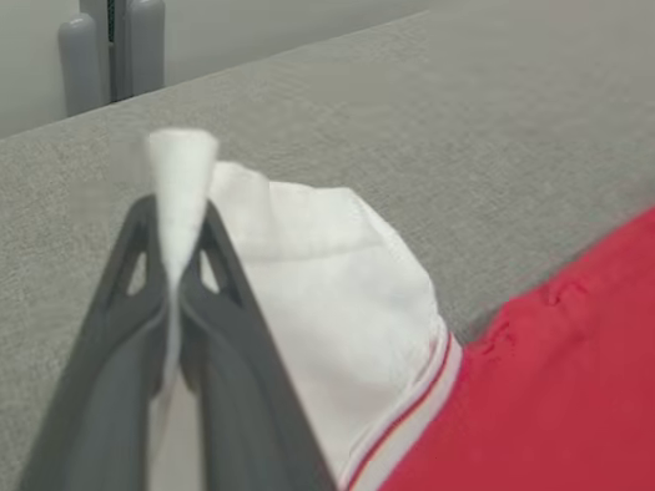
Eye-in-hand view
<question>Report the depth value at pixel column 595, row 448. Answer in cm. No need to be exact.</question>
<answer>It's roughly 24 cm from the lens.</answer>
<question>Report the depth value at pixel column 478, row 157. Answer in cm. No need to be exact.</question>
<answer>It's roughly 32 cm from the lens.</answer>
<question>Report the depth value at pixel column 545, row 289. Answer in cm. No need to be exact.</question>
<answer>It's roughly 28 cm from the lens.</answer>
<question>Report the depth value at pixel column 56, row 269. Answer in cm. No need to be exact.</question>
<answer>It's roughly 23 cm from the lens.</answer>
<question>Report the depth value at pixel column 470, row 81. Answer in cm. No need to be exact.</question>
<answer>It's roughly 36 cm from the lens.</answer>
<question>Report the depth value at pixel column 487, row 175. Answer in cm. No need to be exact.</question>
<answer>It's roughly 31 cm from the lens.</answer>
